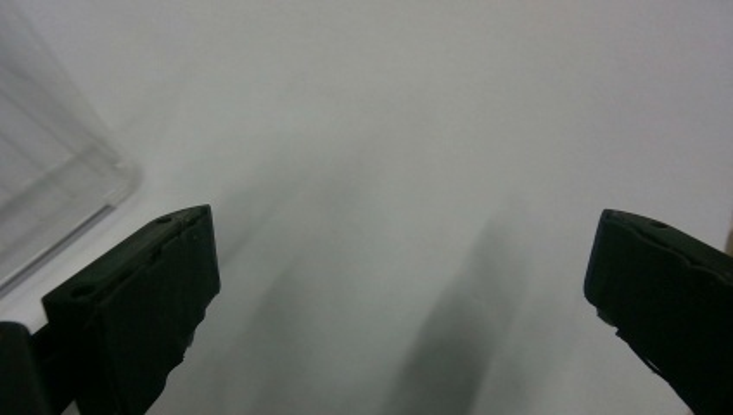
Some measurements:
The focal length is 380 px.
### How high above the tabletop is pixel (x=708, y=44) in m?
0.000 m

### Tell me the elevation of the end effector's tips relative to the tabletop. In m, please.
0.017 m

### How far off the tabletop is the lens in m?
0.121 m

